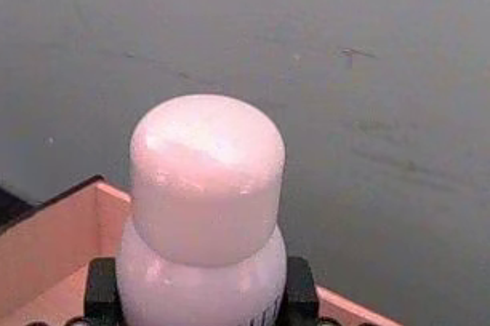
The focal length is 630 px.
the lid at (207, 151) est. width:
3 cm
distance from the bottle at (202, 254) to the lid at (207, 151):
2 cm
